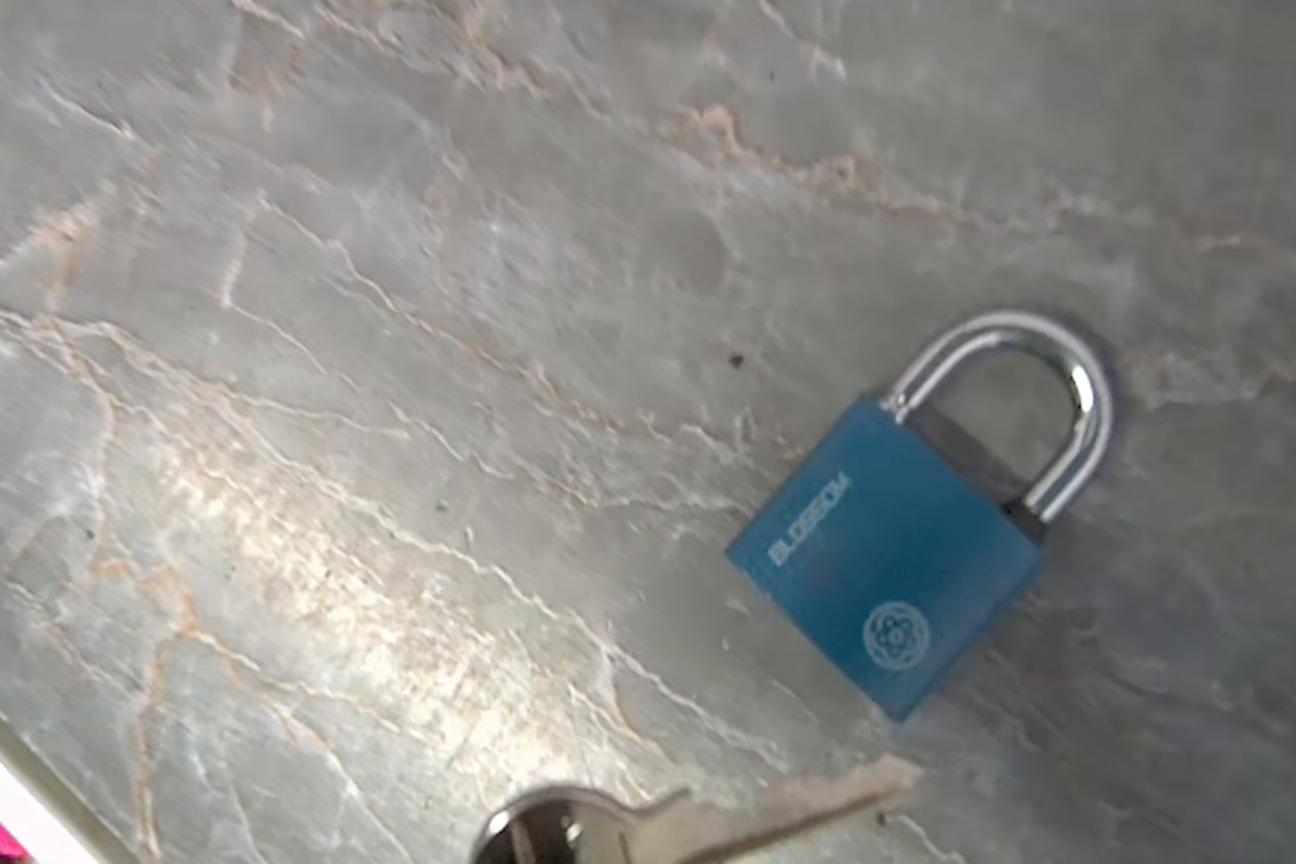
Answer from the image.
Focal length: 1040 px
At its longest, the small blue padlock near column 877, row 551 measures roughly 6.3 cm.
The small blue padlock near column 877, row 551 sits 16.5 cm from the camera.
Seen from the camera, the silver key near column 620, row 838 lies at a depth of 9.5 cm.
